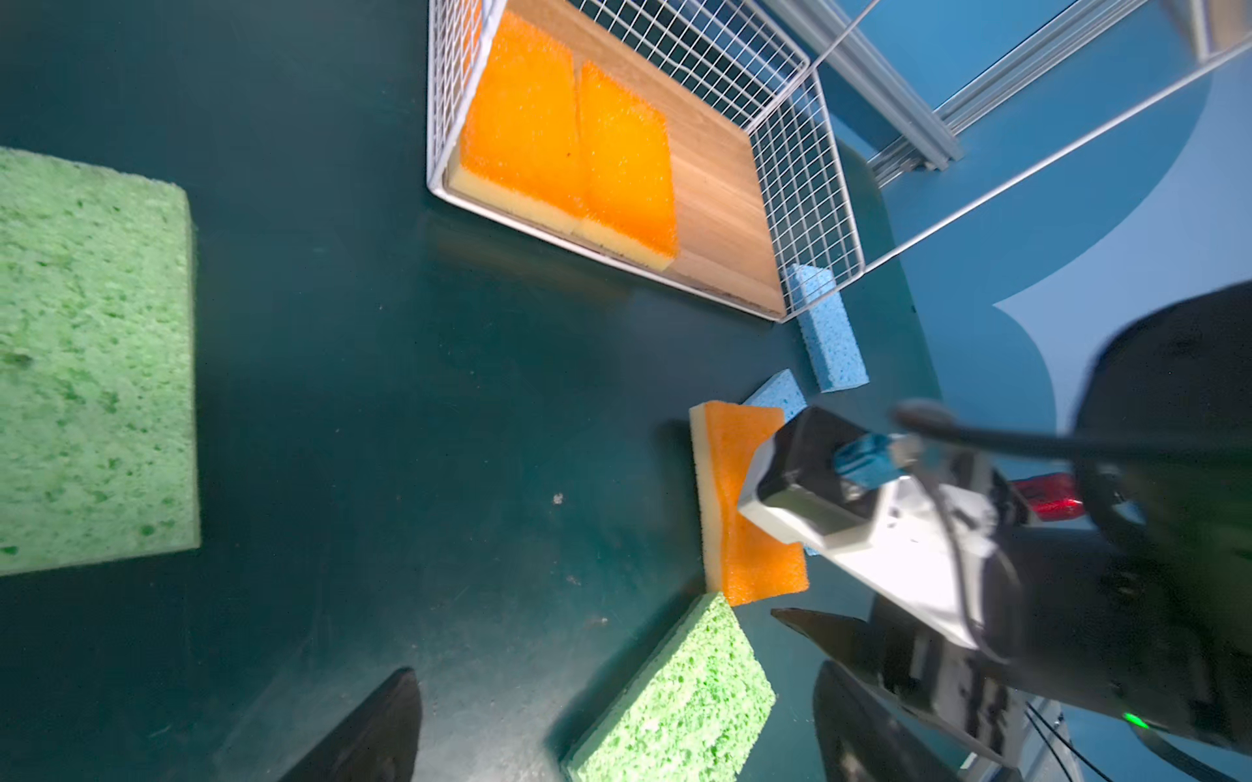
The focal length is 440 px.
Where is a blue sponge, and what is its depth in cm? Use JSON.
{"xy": [836, 360], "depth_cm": 40.9}
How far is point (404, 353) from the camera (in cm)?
19.7
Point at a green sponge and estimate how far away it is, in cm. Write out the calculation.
Location: (98, 408)
Endpoints: (99, 167), (99, 560)
Span in the image = 560 - 167 = 393 px
Real span ~ 11.4 cm
Distance from the camera = focal length * real span / span in the image = 440 * 11.4 / 393 = 12.8 cm
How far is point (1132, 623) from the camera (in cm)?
13.6
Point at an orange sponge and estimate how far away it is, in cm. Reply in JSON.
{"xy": [515, 167], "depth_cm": 21.7}
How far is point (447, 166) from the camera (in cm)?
21.2
